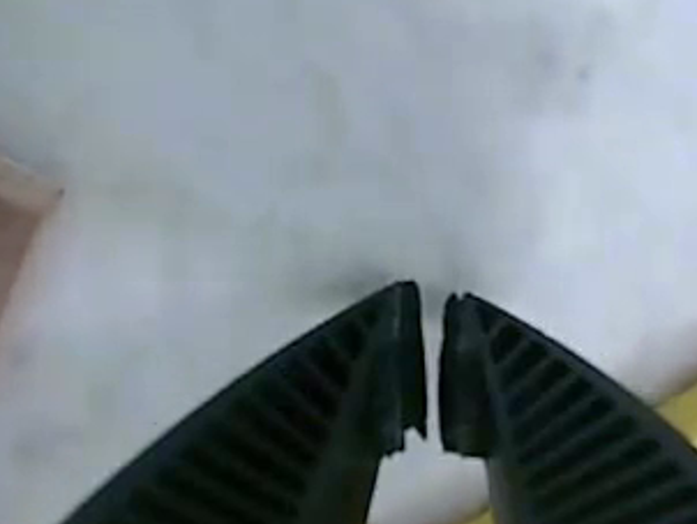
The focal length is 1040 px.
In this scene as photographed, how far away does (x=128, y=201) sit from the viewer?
4.84 inches

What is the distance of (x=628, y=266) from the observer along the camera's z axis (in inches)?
4.63

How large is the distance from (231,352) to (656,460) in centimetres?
5.8

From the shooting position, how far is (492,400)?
104 millimetres

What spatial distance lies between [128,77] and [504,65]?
4.1 centimetres

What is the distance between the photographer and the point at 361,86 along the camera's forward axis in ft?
0.366

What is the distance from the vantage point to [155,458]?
0.097 meters

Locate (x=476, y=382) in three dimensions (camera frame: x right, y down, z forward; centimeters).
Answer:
(1.3, 1.3, 10.9)

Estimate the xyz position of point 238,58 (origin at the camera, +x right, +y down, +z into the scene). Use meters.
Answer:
(-0.012, -0.022, 0.112)

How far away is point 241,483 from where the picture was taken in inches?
3.76

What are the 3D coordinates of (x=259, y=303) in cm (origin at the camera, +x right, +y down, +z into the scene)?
(-1.0, 0.5, 12.7)

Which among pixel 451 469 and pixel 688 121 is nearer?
pixel 688 121

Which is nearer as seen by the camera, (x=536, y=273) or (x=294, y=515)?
(x=294, y=515)

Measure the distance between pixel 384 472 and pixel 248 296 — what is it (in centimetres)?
3.0

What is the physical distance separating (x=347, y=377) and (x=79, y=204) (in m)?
0.038

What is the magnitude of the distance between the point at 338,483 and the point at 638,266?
43mm

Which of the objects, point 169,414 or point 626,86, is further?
point 169,414

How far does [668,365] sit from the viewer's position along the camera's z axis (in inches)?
4.86

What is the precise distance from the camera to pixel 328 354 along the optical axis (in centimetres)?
11.2

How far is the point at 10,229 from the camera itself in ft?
0.397
